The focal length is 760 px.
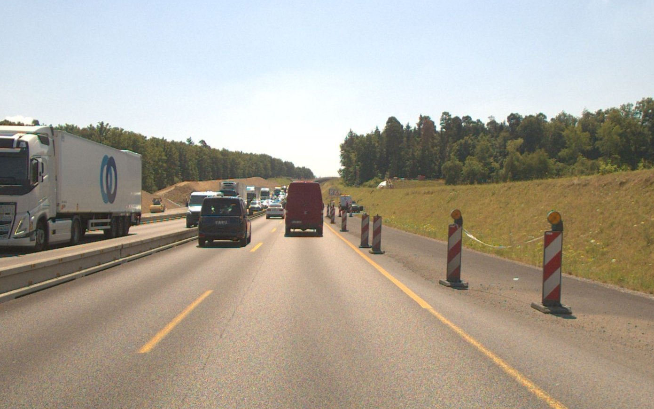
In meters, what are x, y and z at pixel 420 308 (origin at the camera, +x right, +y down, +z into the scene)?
(1.44, 1.53, 11.71)

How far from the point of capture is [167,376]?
22.3 feet

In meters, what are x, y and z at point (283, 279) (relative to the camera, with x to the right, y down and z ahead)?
(-0.93, 1.52, 16.18)

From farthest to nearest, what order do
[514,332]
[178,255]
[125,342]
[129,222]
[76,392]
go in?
1. [129,222]
2. [178,255]
3. [514,332]
4. [125,342]
5. [76,392]

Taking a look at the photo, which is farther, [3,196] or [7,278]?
[3,196]

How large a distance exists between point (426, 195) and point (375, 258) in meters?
57.1

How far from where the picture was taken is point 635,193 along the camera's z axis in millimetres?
29090

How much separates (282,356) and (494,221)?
35.8 m

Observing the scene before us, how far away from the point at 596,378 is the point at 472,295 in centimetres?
647

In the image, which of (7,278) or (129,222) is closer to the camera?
(7,278)

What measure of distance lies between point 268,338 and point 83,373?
2.49 metres

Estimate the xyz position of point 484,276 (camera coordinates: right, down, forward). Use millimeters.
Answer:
(3646, 1580, 17617)

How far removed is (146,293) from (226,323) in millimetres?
3882

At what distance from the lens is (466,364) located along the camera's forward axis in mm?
7590

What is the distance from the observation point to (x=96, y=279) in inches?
618

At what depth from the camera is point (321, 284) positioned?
49.7 ft

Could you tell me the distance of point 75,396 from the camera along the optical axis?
19.8 ft

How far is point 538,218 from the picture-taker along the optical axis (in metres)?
36.2

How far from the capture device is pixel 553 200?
37.6 m

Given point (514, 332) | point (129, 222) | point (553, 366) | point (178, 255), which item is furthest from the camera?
point (129, 222)

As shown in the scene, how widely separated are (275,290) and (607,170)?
1047 inches

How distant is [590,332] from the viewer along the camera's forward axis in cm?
973
